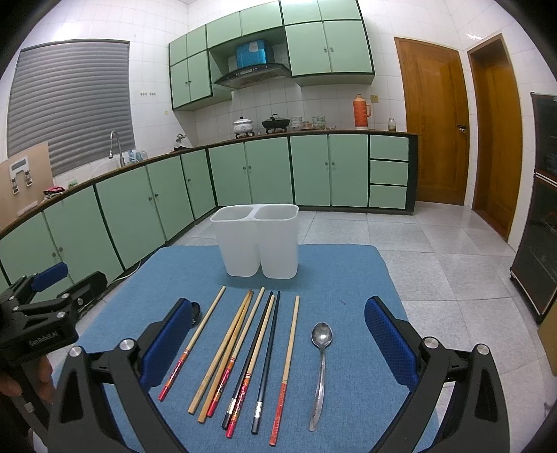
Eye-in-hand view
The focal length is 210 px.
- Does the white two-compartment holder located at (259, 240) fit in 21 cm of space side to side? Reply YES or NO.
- YES
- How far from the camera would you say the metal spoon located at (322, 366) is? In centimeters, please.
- 22.4 cm
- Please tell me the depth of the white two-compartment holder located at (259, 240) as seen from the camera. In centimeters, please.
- 36.6 cm
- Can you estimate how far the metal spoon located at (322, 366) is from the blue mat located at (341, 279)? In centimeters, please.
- 18.2 cm
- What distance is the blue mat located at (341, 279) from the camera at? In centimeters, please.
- 37.5 cm
